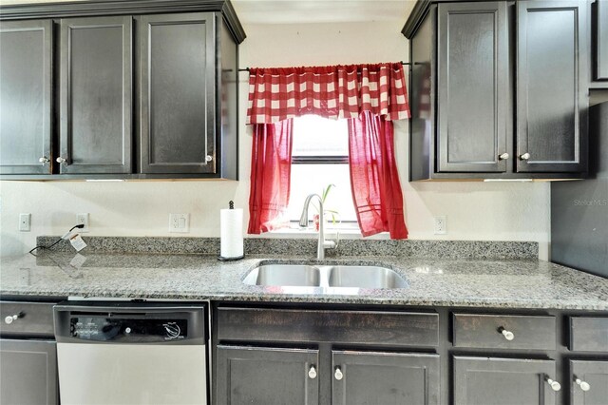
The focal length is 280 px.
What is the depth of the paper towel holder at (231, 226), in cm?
158.8
